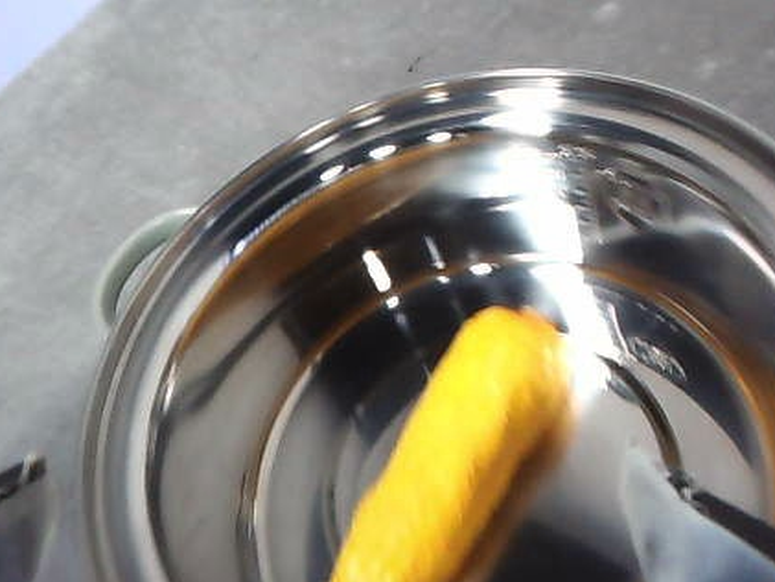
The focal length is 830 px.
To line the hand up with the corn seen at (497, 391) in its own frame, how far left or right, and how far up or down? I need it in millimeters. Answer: Move the gripper 52 mm right and 53 mm down.
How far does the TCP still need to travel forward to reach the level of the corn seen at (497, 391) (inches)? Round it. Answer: Close to 5 in.
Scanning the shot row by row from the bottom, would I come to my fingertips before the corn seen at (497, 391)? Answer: Yes.
